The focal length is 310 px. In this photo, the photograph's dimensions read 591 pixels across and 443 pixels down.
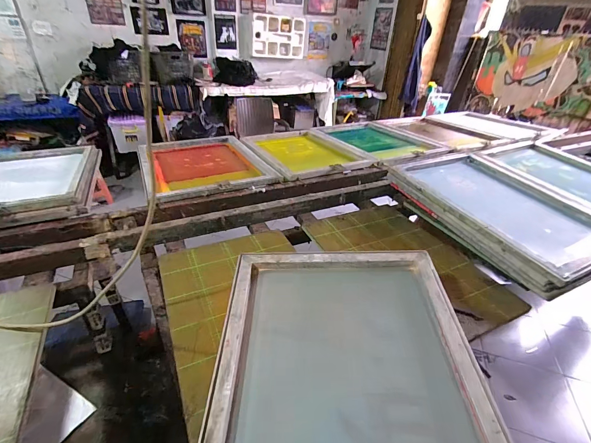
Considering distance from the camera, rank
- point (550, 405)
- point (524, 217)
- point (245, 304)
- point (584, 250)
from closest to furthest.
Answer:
point (245, 304), point (584, 250), point (524, 217), point (550, 405)

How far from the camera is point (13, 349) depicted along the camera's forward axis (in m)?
0.66

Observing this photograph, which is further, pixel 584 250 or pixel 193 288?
pixel 584 250

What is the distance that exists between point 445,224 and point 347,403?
32.11 inches

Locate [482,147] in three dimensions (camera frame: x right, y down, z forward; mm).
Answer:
(1216, -483, 2000)

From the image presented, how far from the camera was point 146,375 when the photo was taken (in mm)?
1470

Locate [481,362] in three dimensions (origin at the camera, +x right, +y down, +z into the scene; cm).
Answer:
(108.7, 82.4, 179.4)

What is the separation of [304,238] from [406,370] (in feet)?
2.14

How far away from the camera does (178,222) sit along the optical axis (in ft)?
3.50

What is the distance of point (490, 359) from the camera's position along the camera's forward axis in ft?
5.90

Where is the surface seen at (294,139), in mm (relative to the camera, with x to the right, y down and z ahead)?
(-4, -505, 1907)

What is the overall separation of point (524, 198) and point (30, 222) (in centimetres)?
177.8

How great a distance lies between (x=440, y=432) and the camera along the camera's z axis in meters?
0.50

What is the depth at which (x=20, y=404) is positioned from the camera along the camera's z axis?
567 mm

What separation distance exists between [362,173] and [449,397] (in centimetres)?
115.0

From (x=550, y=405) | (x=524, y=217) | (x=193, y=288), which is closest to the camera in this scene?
(x=193, y=288)

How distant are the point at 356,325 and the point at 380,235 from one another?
1.667ft

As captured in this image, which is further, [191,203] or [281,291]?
[191,203]

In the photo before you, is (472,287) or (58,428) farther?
(58,428)

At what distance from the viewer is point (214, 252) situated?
0.99 m

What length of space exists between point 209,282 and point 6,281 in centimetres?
53.6

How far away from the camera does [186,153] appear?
175.1 centimetres

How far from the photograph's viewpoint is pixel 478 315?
0.78m
